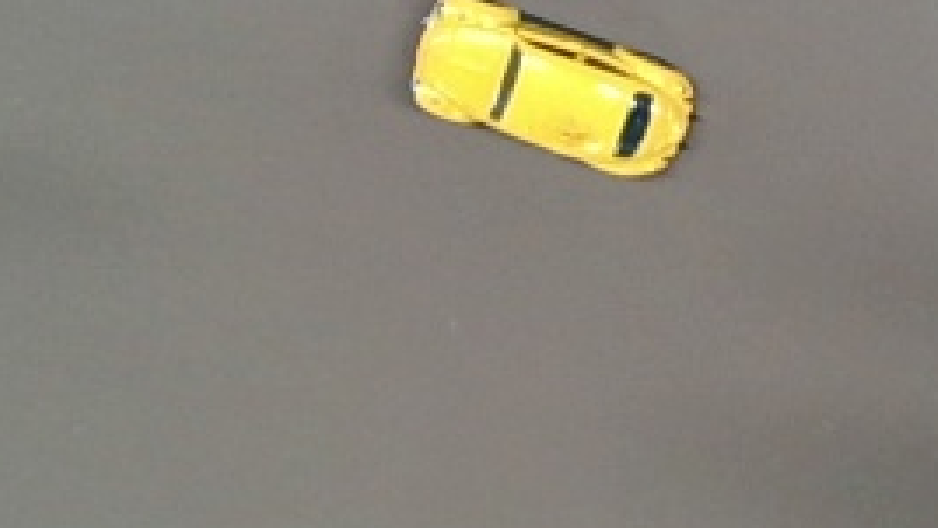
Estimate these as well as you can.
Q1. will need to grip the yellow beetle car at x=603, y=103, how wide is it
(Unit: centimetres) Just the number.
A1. 5

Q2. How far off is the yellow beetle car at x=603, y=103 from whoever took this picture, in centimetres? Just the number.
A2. 50

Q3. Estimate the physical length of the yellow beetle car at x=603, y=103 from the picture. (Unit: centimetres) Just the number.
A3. 11

